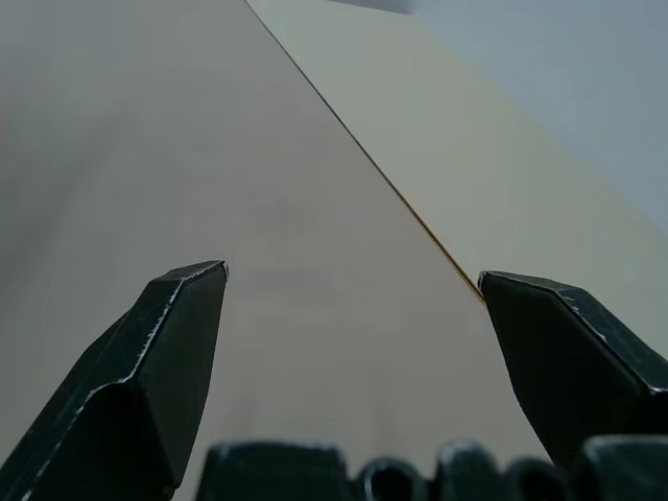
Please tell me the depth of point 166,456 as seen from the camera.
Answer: 0.063 m
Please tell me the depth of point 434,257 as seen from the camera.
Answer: 0.330 m
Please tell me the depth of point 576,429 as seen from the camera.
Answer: 0.067 m
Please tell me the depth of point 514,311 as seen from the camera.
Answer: 0.086 m
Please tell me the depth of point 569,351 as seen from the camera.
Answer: 0.068 m
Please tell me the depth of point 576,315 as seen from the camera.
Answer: 0.067 m
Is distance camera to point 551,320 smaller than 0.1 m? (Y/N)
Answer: Y
